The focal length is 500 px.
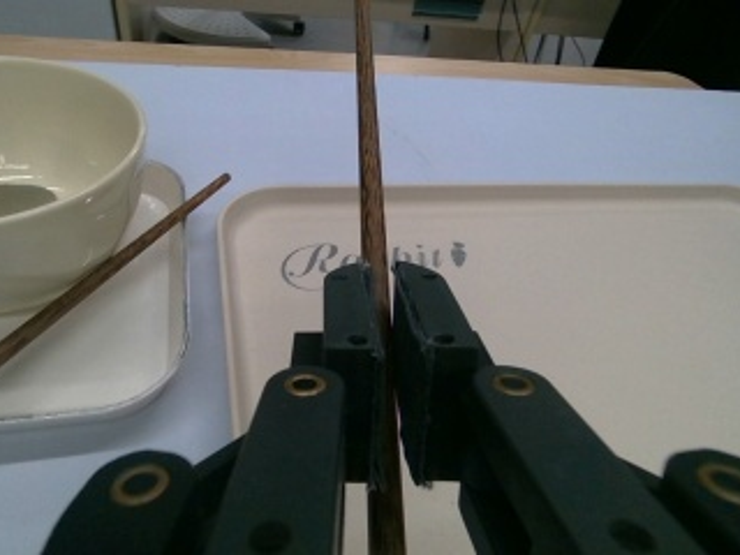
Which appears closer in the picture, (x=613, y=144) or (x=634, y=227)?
(x=634, y=227)

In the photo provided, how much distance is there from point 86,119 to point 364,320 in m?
0.197

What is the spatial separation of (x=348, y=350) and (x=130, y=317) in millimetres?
158

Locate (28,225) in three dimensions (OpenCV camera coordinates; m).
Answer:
(-0.104, -0.016, 0.144)

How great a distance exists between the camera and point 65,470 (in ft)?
0.514

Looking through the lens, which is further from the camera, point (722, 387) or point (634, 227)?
point (634, 227)

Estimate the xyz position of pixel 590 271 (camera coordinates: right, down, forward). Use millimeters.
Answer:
(120, -3, 285)

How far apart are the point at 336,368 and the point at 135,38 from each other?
1508 mm

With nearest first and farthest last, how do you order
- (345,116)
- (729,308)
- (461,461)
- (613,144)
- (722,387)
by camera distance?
(461,461), (722,387), (729,308), (345,116), (613,144)

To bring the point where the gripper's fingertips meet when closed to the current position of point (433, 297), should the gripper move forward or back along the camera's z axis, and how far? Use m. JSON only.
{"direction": "back", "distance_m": 0.022}

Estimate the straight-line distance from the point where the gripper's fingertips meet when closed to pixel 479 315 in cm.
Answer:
14.0

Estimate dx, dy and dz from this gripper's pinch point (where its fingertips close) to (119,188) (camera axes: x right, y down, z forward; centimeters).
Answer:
(-8.9, -3.8, 5.6)

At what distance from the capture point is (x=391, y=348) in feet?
0.315

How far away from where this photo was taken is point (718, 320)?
27.7 cm

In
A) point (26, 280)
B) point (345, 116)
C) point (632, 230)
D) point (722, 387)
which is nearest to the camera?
point (26, 280)

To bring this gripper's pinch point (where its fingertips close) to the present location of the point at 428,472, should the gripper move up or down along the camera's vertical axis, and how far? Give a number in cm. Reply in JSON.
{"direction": "down", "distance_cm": 2.5}

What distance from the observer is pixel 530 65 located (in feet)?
1.811

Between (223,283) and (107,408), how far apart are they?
0.232 ft

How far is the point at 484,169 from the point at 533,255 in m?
0.088

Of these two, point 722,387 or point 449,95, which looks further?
point 449,95

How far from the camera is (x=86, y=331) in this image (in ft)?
0.629

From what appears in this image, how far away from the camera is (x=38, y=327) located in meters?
0.165

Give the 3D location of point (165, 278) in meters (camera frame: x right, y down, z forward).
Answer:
(-0.093, 0.001, 0.220)

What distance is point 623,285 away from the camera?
28.2 cm

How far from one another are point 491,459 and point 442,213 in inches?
9.43

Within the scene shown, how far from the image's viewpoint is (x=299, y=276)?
23.6 cm

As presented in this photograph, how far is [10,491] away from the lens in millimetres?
148
